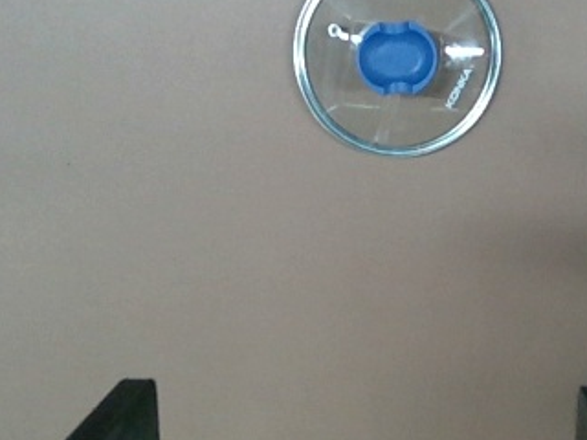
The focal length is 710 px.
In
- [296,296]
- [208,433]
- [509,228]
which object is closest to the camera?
[509,228]

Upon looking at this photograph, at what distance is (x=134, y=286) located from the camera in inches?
26.64

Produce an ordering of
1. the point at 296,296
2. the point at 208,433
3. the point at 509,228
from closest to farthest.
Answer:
1. the point at 509,228
2. the point at 296,296
3. the point at 208,433

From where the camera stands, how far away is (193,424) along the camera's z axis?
0.705 metres

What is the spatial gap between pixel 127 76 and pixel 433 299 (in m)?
0.329

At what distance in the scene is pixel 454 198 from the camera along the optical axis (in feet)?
1.994

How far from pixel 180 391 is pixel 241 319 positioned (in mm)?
93

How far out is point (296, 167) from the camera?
62.3 centimetres

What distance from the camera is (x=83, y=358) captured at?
70.4cm

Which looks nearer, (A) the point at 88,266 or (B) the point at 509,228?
(B) the point at 509,228

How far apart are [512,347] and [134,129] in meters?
0.386

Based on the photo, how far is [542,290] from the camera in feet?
2.021

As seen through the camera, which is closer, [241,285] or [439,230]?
[439,230]

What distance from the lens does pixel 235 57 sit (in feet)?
1.989

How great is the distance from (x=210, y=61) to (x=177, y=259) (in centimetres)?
17.9

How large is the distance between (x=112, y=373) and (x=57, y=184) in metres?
0.182

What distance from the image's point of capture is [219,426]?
2.301 ft

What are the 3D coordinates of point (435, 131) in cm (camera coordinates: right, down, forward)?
(12.1, -7.6, 59.5)

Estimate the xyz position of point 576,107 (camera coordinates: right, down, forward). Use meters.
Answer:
(0.239, -0.095, 0.569)

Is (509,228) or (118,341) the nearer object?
(509,228)

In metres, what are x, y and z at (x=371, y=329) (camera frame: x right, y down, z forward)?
(0.072, 0.098, 0.652)

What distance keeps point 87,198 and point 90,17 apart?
0.157 m

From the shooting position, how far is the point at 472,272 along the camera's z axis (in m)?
0.622
